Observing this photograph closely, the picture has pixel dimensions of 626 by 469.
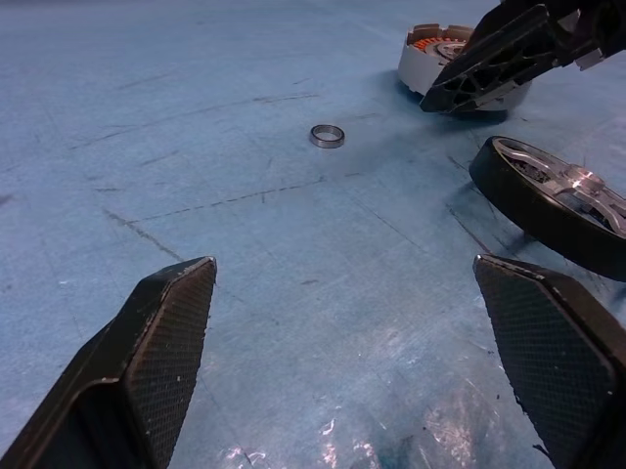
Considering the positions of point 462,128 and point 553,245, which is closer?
point 553,245

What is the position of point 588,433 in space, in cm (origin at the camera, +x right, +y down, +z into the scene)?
(4.5, 3.2, 6.1)

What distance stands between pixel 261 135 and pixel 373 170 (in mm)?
67

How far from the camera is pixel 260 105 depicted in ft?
0.816

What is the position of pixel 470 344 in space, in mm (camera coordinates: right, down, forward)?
(59, 40, 139)

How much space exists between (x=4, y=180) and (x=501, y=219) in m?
0.236

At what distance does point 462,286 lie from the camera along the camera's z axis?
157mm

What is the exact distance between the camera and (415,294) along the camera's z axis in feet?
0.495

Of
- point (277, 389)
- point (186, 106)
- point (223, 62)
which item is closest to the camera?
point (277, 389)

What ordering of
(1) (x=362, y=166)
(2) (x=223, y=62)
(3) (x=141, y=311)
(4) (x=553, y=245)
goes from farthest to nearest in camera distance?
1. (2) (x=223, y=62)
2. (1) (x=362, y=166)
3. (4) (x=553, y=245)
4. (3) (x=141, y=311)

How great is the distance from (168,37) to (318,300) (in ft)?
0.954

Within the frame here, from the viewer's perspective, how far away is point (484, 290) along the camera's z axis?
0.097 m

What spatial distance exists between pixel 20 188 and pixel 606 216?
0.821 feet

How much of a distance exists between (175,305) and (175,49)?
292 millimetres

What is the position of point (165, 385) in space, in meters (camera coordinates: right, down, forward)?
(-0.027, 0.028, 0.072)

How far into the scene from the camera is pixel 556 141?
251 mm

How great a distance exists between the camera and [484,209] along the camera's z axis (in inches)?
7.56

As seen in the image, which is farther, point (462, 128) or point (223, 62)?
point (223, 62)

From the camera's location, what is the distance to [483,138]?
0.798 feet

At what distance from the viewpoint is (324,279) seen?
0.150m

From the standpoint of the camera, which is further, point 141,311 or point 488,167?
point 488,167

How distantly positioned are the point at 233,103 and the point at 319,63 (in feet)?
0.338

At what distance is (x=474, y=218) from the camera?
187mm
